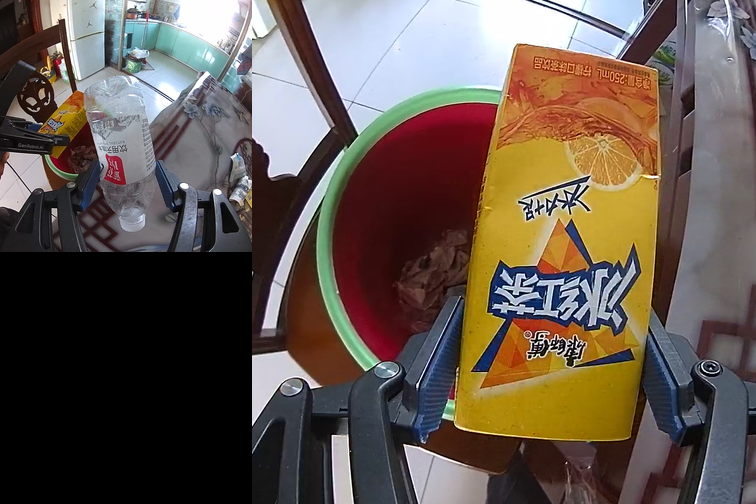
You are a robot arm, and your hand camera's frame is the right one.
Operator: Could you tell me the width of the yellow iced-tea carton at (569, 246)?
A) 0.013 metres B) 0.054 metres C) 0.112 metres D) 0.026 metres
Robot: B)
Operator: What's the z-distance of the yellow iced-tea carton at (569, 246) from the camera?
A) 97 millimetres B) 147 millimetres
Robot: A)
